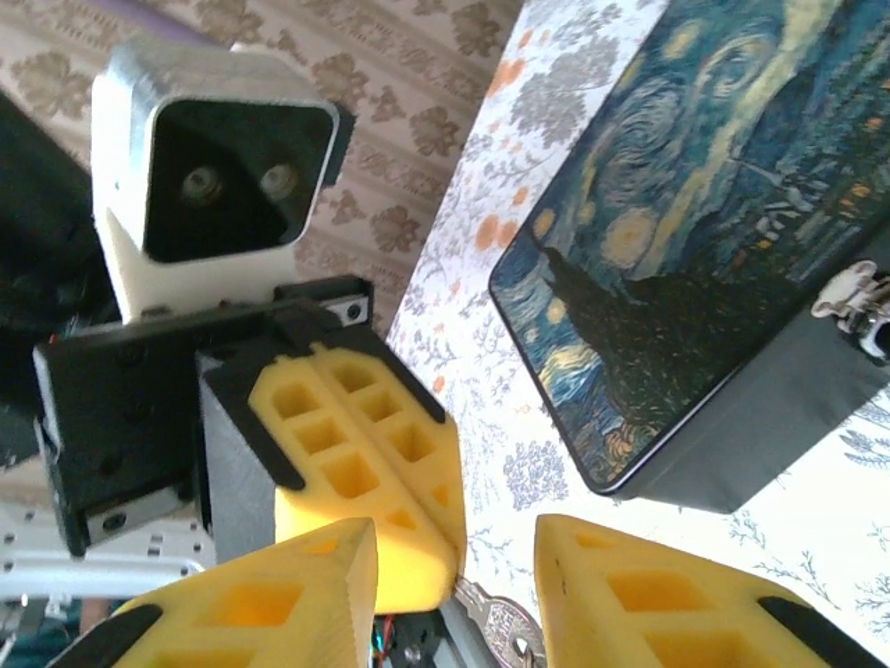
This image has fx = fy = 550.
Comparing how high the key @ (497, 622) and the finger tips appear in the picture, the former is lower.
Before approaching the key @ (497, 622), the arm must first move 3.4 cm right and 27.6 cm down.
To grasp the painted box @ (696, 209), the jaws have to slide right.
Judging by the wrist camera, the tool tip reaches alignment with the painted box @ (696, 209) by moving up.
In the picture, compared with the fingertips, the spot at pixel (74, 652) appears lower.
